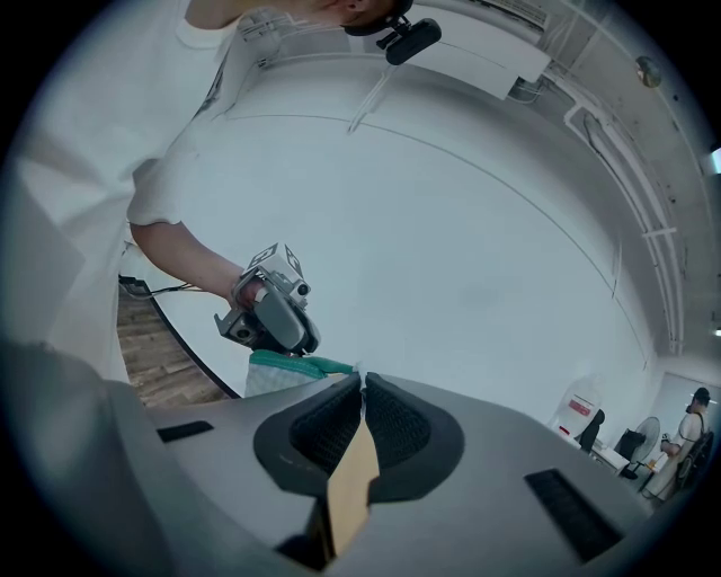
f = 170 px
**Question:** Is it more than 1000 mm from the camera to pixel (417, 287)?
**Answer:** No

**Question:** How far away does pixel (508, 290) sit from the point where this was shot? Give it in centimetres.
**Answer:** Close to 77.3 cm.

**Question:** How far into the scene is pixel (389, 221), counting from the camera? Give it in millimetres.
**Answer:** Estimated at 852 mm.

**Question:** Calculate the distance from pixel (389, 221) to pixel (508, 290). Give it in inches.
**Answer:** Just about 30.0 in.

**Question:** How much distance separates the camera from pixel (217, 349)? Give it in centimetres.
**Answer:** 94.8 cm, roughly.

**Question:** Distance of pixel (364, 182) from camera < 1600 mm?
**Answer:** Yes

